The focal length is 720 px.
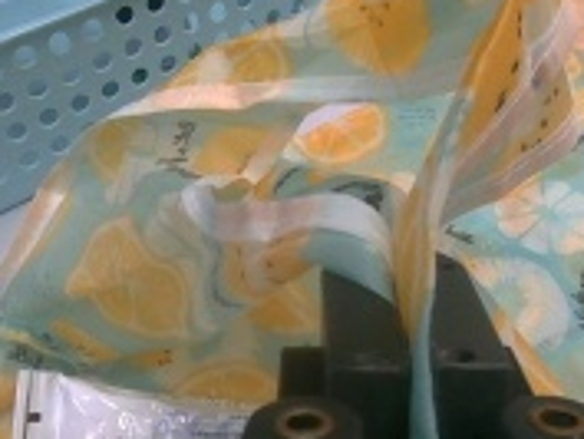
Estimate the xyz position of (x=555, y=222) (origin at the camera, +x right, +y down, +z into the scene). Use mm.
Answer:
(110, 2, 294)

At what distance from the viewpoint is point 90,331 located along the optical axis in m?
0.239

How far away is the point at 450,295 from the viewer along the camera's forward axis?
0.309 ft

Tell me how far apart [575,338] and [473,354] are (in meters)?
0.195

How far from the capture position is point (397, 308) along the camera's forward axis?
9.3 centimetres

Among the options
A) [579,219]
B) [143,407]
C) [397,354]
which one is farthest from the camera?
[579,219]

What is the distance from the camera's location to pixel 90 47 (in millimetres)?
306

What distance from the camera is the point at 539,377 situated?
24.2 centimetres

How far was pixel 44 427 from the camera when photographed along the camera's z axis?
9.32 inches

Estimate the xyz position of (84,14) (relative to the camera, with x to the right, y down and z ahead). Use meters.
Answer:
(-0.082, -0.081, 0.294)

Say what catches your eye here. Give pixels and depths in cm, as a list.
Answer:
- small white sachet (120,430): 23.3 cm

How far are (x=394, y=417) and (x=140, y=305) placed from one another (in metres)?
0.154

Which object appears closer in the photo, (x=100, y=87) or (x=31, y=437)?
(x=31, y=437)

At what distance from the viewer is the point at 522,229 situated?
0.963ft

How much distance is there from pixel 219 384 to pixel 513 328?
0.109 meters

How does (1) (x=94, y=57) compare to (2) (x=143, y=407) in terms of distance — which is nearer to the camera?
(2) (x=143, y=407)

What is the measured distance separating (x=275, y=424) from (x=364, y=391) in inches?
0.49

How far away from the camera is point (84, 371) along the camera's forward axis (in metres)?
0.250
